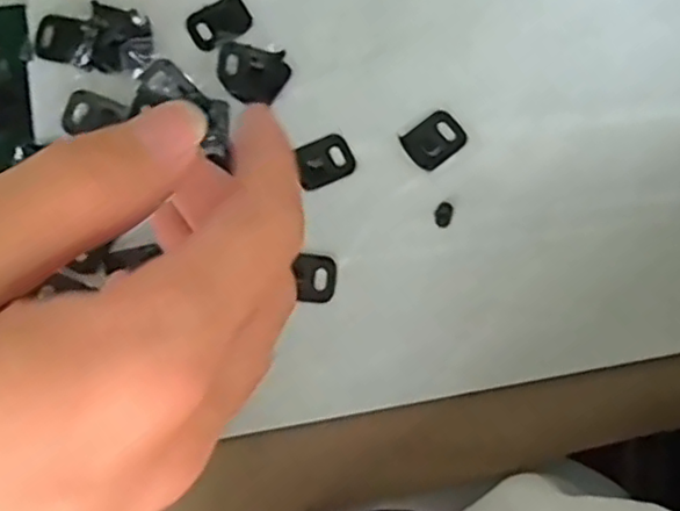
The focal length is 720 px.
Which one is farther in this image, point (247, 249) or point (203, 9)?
point (203, 9)

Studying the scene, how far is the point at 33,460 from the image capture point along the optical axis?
10.5 centimetres

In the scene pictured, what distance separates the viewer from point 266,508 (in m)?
0.427

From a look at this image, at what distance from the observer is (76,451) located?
110 mm

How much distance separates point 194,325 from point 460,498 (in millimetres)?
347

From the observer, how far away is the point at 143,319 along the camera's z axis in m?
0.118

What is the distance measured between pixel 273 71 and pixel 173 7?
3.09 inches

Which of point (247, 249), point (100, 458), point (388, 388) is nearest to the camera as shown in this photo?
point (100, 458)

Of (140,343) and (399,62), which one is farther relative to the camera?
(399,62)

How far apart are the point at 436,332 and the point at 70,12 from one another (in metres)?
0.305

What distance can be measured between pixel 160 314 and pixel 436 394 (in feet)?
1.094

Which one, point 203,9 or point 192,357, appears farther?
point 203,9

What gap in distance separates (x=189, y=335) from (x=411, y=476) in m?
0.336

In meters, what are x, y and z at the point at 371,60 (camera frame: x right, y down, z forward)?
(0.021, -0.127, 0.473)

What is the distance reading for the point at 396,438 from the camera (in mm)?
431

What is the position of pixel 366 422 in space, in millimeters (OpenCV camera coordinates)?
(16, 100, 434)

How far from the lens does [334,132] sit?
1.509ft

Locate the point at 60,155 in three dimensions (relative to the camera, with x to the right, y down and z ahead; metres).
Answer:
(-0.050, -0.018, 0.130)

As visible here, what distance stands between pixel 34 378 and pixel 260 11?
399mm

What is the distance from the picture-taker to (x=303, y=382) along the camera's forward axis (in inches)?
17.17

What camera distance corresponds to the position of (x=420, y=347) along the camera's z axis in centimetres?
43.8

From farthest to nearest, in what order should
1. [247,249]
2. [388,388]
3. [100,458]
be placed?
[388,388] → [247,249] → [100,458]

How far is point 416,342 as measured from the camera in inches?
17.29
